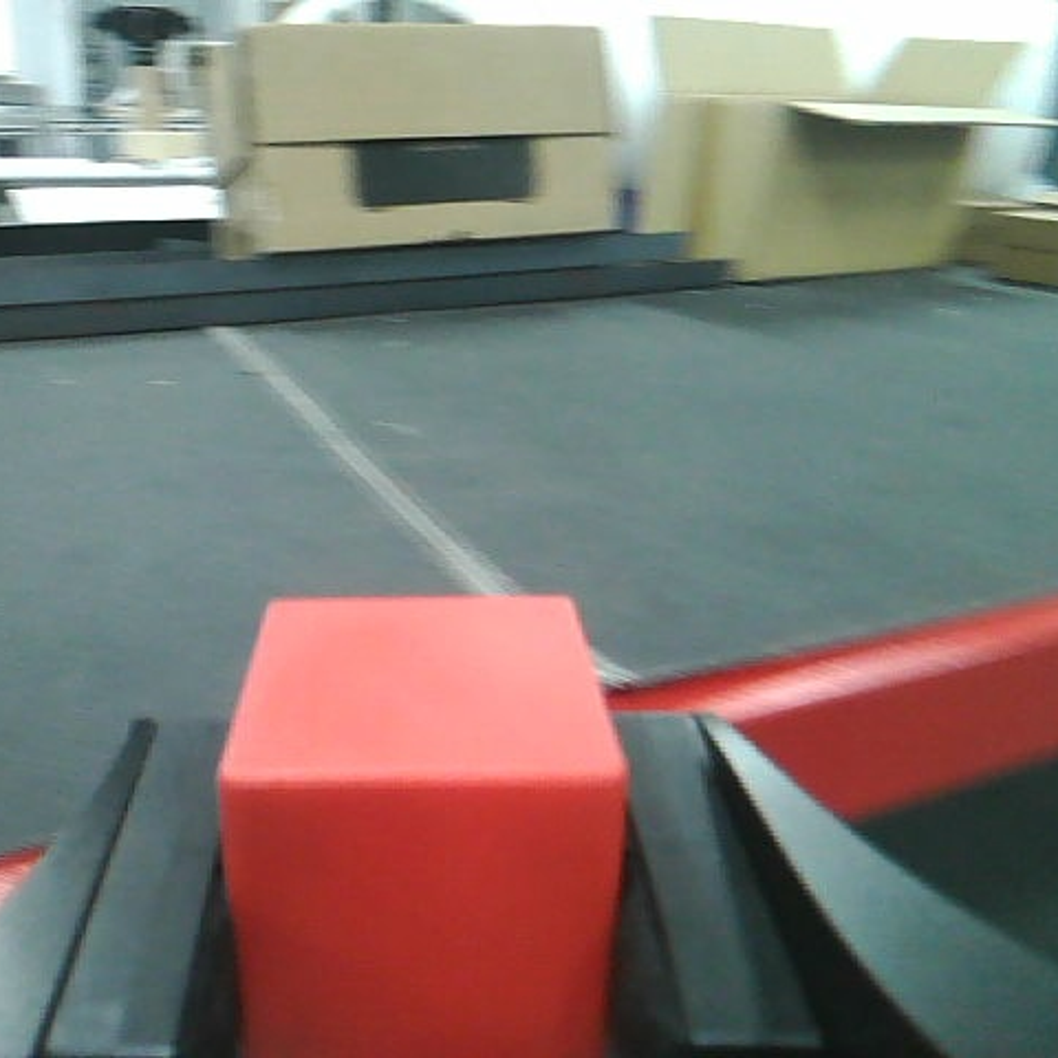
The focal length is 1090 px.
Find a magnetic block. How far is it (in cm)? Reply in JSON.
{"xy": [422, 827], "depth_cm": 8.6}
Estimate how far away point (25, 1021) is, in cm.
7.1
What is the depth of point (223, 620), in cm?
66.9
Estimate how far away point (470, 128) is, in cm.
139.1
